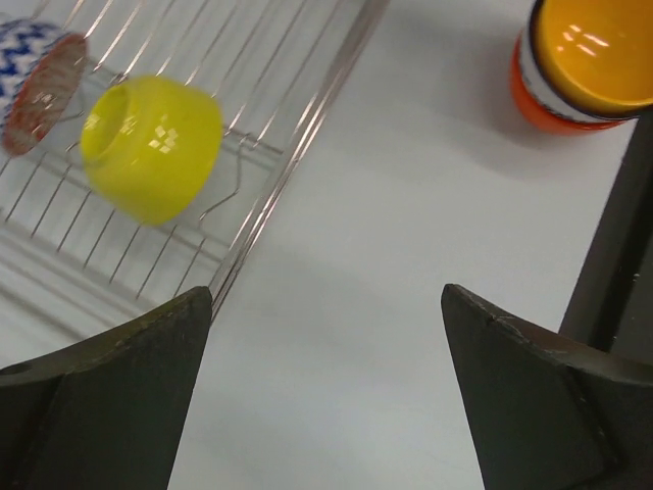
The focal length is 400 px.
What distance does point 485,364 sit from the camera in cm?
10.9

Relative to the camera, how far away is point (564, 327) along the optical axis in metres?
0.331

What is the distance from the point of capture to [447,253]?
0.346 meters

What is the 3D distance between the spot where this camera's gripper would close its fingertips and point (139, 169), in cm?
17.3

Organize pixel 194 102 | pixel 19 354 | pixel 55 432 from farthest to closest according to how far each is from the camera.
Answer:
pixel 19 354 → pixel 194 102 → pixel 55 432

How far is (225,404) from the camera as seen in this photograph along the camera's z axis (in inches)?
13.37

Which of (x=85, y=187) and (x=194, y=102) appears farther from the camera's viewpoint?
(x=85, y=187)

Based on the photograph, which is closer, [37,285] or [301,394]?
[301,394]

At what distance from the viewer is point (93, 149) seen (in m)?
0.264

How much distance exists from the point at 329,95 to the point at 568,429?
351 mm

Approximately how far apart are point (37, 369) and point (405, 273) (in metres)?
0.296

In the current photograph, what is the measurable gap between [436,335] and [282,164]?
0.666ft

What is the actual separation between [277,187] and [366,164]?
8.4 cm

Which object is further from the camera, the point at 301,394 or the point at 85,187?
the point at 85,187

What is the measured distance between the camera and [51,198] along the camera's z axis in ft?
1.232

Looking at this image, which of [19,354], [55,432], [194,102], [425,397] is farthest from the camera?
[19,354]

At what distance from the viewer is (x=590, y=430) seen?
65 mm

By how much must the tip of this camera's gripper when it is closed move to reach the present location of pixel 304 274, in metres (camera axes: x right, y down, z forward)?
(-0.020, 0.005, 0.202)

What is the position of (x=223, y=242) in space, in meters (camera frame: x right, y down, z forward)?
(-0.095, -0.005, 0.358)

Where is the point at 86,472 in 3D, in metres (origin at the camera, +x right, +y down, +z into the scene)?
(-0.047, 0.043, 0.077)

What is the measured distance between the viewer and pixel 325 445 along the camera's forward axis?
330 millimetres

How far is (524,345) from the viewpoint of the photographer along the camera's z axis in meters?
0.088

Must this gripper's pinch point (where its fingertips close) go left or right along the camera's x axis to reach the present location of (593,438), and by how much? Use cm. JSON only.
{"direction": "right", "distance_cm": 4.5}

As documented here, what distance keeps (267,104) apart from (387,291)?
0.675ft

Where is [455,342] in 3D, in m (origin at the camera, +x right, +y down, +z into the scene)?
(0.043, 0.032, 0.136)

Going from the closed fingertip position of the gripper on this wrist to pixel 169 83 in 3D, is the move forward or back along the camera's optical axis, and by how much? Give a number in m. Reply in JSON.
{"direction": "forward", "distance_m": 0.119}

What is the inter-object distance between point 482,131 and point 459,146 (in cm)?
2.5
